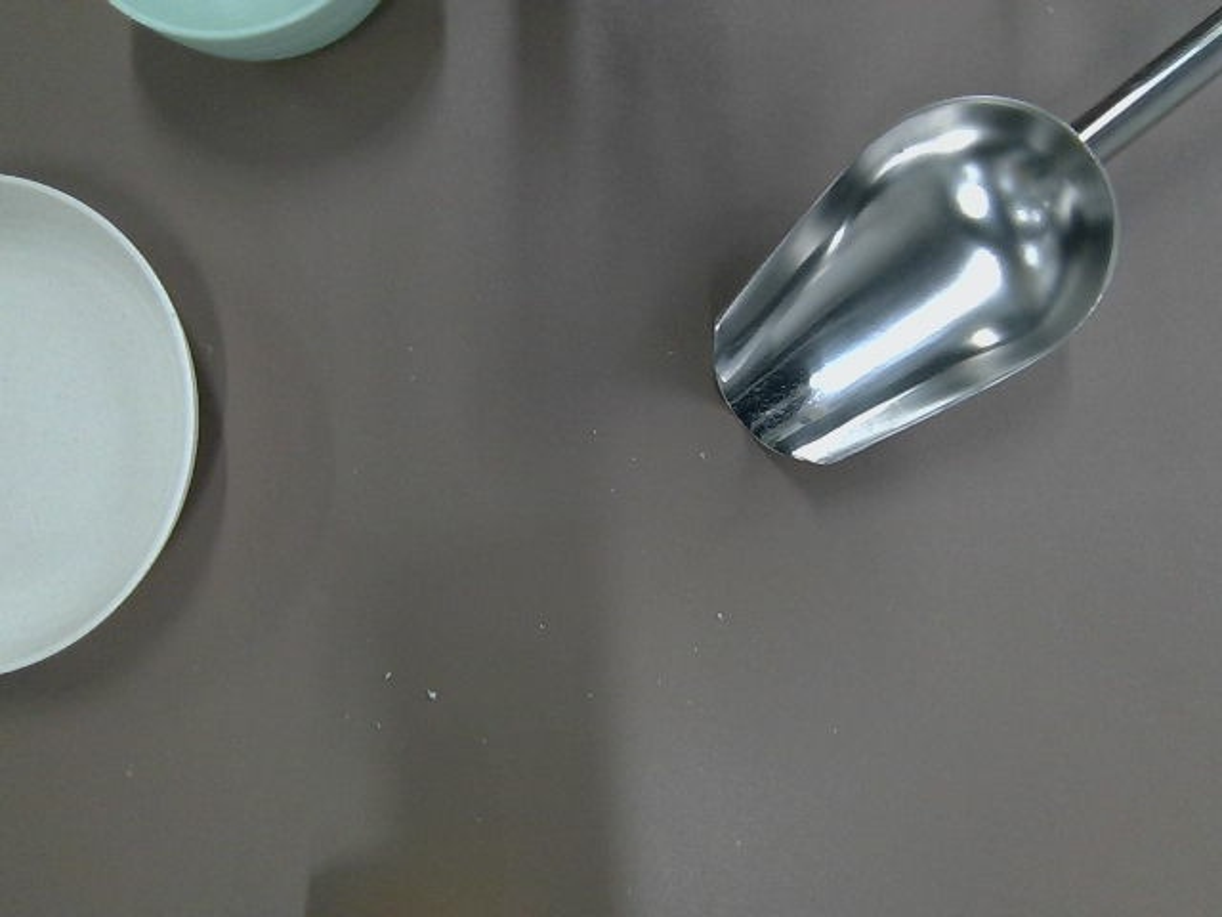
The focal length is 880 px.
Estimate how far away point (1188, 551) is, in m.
0.333
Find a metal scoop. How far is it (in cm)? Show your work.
Pixel: (917, 308)
Opposite edges: (918, 111), (1053, 346)
Span in the image = sqrt((1053 - 918)^2 + (346 - 111)^2) = 271 px
Actual span ≈ 9.5 cm
Distance = focal length * actual span / span in the image = 880 * 9.5 / 271 = 30.8 cm
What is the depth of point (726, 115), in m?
0.355
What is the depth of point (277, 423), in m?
0.361
